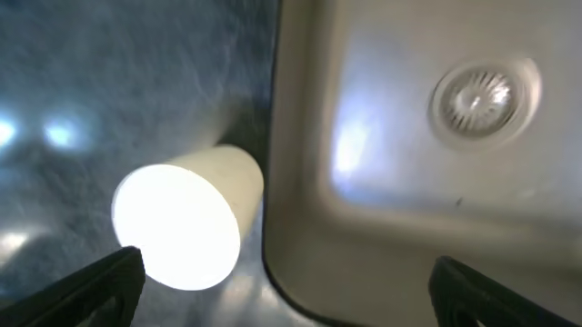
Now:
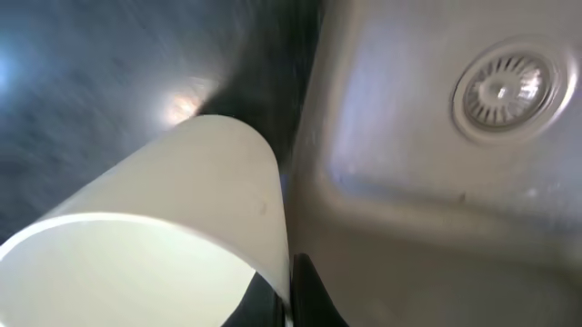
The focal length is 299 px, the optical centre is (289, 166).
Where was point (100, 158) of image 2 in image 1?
[141, 144]
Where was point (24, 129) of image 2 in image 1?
[96, 127]
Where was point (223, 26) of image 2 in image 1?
[214, 49]
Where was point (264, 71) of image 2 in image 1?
[241, 75]
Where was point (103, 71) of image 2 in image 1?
[145, 84]
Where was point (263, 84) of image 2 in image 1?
[241, 83]
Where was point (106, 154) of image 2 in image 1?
[145, 141]
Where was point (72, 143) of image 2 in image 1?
[124, 134]
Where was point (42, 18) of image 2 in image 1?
[114, 56]
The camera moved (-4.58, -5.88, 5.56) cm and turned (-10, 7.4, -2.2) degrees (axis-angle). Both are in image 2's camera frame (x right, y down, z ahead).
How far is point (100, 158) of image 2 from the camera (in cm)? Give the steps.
Match in image 1: (141, 144)
Lens distortion: small
Without the rotation = (141, 144) rotated by (10, -7.4, 2.2) degrees = (86, 79)
Disparity in y = 79 - 158 = -79 px
Pixels from centre = 79 - 166 = -87 px
Depth = (focal length * move down - pixels from centre * move ahead) / disparity = (299 * (-5.88) - (-87) * 5.56) / (-79) = (-1758.12 - (-483.72)) / (-79) = -1274.4 / (-79) = 16.1 cm
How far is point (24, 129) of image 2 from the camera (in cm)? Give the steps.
Match in image 1: (96, 127)
Lens distortion: small
Without the rotation = (96, 127) rotated by (10, -7.4, 2.2) degrees = (28, 56)
Disparity in y = 56 - 129 = -73 px
Pixels from centre = 56 - 166 = -110 px
Depth = (focal length * move down - pixels from centre * move ahead) / disparity = (299 * (-5.88) - (-110) * 5.56) / (-73) = (-1758.12 - (-611.6)) / (-73) = -1146.52 / (-73) = 15.7 cm
